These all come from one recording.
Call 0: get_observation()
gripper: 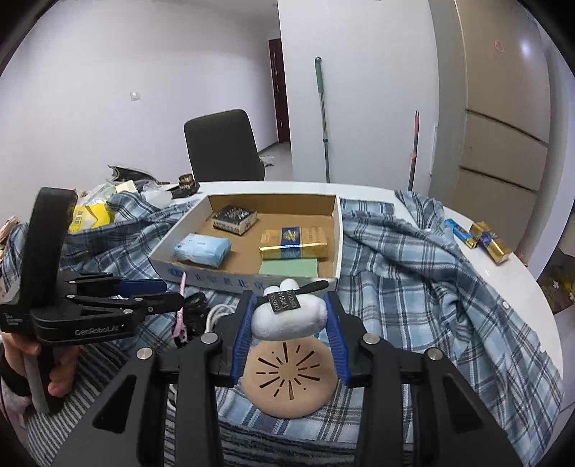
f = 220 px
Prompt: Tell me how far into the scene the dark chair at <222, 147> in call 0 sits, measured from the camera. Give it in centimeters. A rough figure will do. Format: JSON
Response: {"answer_cm": 107}

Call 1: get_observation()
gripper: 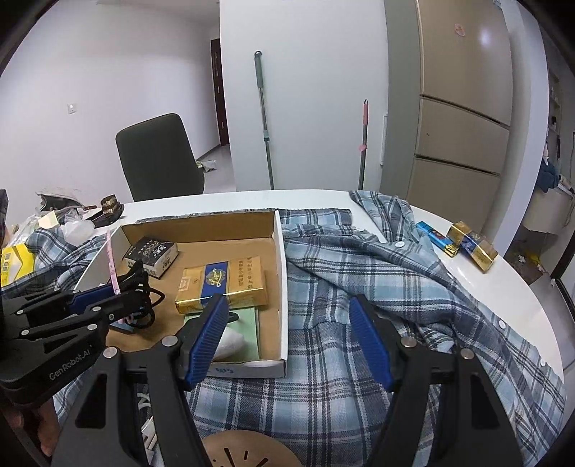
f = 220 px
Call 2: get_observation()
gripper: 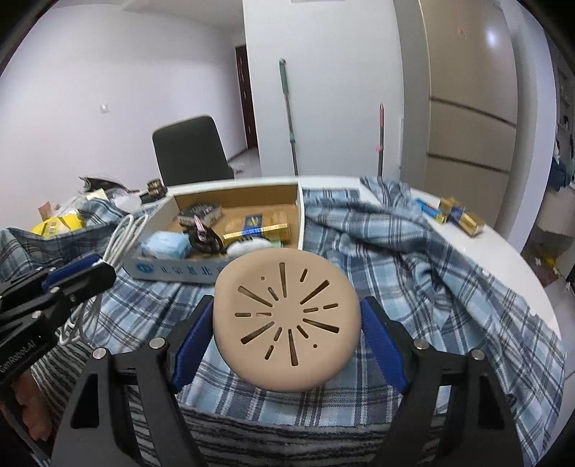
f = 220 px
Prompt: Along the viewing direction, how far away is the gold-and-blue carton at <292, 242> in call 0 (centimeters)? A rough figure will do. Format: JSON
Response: {"answer_cm": 28}

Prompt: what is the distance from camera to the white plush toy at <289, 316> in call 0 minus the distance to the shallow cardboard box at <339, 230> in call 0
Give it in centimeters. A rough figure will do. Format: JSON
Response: {"answer_cm": -17}

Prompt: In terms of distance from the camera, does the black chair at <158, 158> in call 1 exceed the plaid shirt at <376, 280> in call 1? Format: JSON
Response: {"answer": true}

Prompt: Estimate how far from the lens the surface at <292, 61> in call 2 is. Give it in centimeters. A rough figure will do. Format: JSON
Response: {"answer_cm": 102}

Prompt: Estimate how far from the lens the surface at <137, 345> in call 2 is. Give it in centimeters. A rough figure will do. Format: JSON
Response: {"answer_cm": 17}

